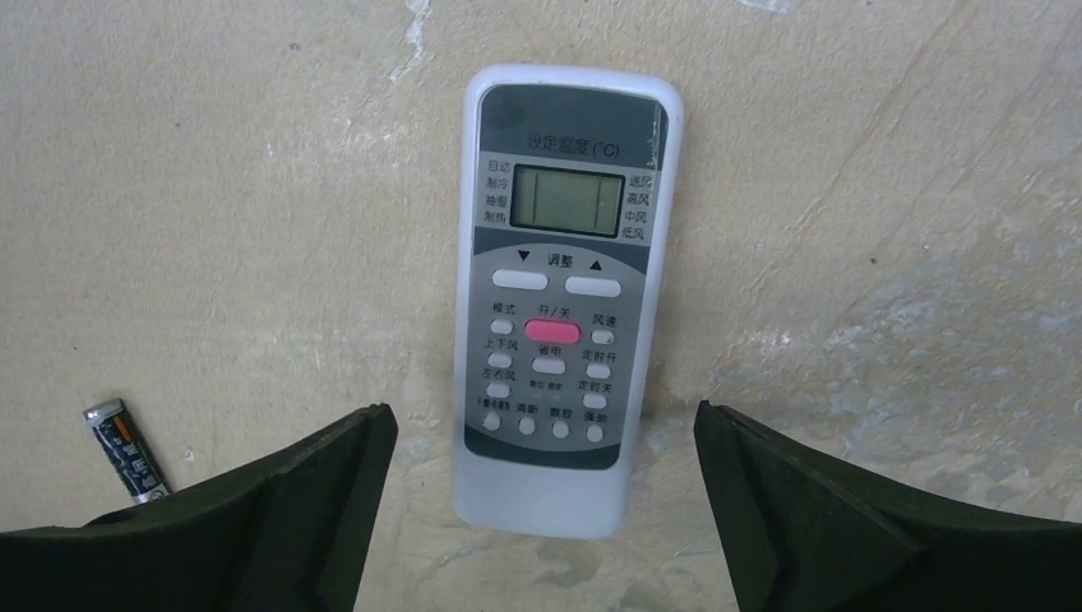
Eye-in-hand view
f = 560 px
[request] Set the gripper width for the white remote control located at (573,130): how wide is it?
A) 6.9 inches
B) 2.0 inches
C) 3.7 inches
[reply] B) 2.0 inches
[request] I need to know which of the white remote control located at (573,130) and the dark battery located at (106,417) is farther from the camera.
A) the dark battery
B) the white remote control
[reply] A) the dark battery
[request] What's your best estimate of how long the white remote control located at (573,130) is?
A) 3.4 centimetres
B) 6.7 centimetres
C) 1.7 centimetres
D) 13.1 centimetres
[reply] D) 13.1 centimetres
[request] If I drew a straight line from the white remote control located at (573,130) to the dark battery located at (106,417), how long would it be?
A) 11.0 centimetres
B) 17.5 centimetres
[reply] B) 17.5 centimetres
